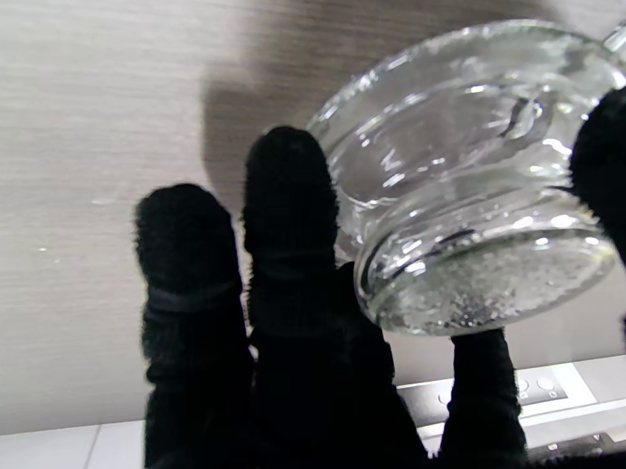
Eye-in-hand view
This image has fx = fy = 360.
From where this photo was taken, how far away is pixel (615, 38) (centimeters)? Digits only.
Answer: 7.4
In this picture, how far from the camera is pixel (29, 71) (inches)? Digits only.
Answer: 3.1
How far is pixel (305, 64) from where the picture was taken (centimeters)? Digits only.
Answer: 7.8
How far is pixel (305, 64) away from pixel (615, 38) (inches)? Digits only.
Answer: 2.9
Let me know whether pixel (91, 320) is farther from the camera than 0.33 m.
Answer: No
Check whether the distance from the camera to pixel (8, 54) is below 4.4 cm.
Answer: No
